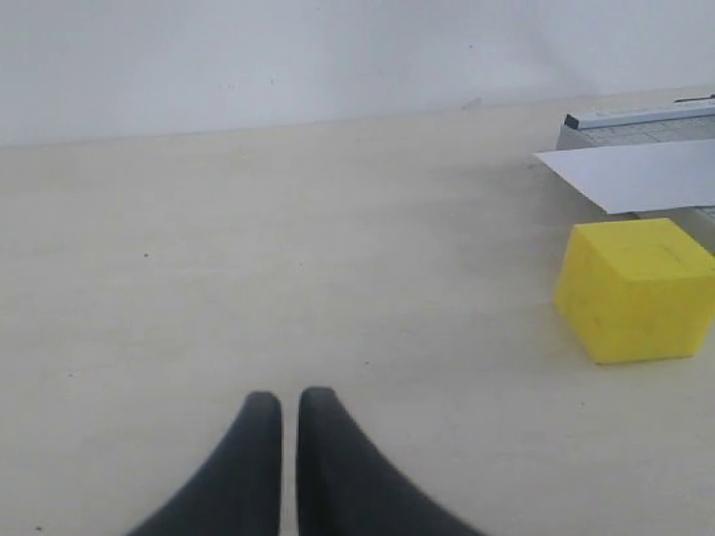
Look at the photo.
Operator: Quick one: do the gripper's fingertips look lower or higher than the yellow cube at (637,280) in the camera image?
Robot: lower
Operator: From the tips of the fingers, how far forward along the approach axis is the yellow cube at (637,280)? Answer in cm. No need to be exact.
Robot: 22 cm
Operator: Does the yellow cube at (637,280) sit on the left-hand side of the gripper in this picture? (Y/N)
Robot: N
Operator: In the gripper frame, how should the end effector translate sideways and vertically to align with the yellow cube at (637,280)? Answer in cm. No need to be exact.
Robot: 18 cm right, 4 cm down
